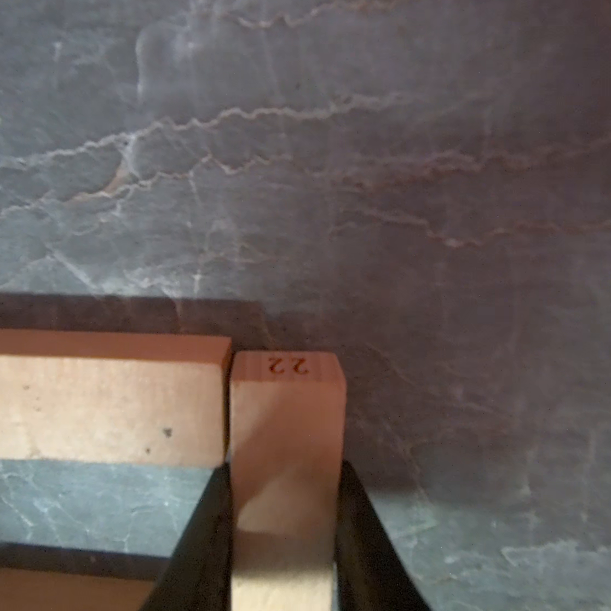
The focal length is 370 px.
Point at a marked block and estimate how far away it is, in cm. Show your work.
Pixel: (286, 388)
Edge pixels: (232, 482), (338, 483)
Size in pixels = √((338 − 232)² + (483 − 482)²) = 106 px
Real size ≈ 2.3 cm
Distance from the camera = focal length × real size / size in pixels = 370 × 2.3 / 106 = 8.0 cm
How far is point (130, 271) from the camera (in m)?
0.089
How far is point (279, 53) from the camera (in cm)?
7.8
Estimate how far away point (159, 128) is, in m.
0.082
